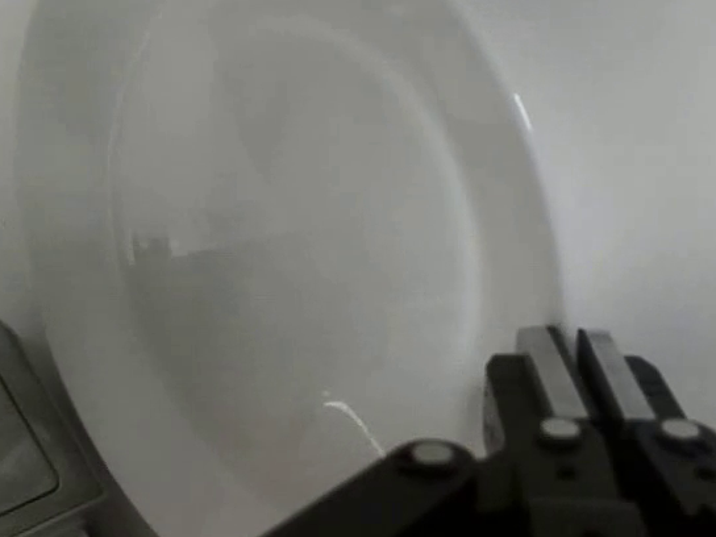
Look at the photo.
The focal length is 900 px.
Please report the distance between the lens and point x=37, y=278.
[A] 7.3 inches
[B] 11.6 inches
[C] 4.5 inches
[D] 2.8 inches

[B] 11.6 inches

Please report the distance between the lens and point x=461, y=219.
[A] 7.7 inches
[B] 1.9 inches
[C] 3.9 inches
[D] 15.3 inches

[A] 7.7 inches

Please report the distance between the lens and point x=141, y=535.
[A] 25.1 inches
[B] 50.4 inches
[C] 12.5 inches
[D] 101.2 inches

[C] 12.5 inches

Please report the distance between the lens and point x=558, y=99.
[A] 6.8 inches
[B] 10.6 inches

[A] 6.8 inches

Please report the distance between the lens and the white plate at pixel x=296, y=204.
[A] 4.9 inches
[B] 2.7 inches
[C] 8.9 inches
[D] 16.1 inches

[C] 8.9 inches

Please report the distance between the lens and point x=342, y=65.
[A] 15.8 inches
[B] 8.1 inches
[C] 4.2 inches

[B] 8.1 inches

